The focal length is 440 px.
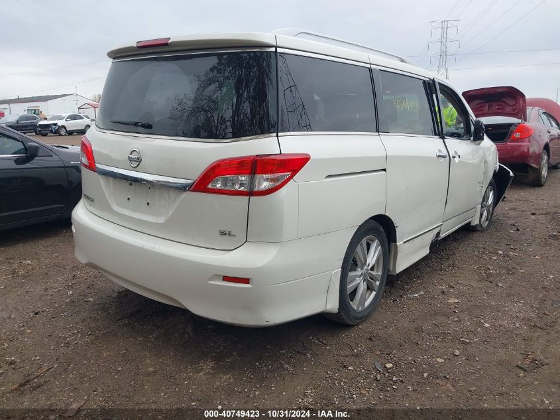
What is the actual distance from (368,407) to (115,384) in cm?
141

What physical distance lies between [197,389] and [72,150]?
4347 mm

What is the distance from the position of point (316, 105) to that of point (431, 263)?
258 centimetres

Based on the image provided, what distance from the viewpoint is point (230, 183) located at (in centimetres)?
228

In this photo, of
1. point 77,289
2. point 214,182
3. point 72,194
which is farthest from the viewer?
point 72,194

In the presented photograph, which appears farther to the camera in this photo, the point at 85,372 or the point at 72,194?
the point at 72,194

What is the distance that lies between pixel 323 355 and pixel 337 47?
1999 mm

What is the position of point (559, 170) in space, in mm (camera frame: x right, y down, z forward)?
(7017, -981, 11031)

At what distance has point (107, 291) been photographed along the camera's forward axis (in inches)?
147

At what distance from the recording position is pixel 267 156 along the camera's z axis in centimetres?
226

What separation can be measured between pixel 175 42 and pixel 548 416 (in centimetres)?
283

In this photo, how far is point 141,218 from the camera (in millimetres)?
2625

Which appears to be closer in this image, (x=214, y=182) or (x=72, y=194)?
(x=214, y=182)

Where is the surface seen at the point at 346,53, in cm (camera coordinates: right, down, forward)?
(45, -105, 296)

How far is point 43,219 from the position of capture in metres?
5.09

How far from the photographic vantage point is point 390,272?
3.45m

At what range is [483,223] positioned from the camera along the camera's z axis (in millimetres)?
5555

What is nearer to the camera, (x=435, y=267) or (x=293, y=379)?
(x=293, y=379)

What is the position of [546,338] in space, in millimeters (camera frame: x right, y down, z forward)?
(1819, 873, 3002)

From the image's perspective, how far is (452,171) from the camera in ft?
13.3

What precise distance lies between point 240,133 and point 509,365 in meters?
2.14

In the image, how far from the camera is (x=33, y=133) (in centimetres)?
3244

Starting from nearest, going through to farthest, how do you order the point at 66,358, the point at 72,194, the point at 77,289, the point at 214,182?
1. the point at 214,182
2. the point at 66,358
3. the point at 77,289
4. the point at 72,194
